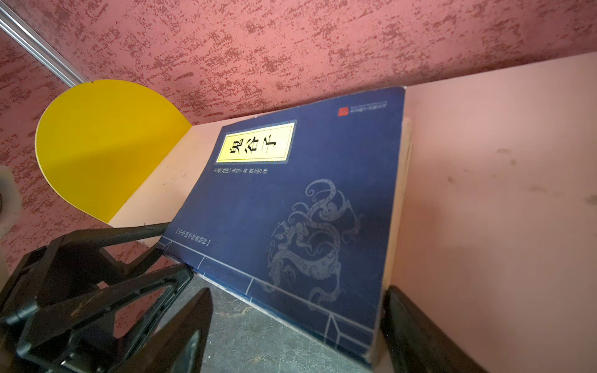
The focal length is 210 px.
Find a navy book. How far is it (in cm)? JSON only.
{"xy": [283, 227], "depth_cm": 12.9}
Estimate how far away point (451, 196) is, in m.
0.118
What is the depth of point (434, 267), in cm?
10.3
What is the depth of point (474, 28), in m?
0.224
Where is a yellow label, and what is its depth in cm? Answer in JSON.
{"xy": [264, 144], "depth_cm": 17.9}
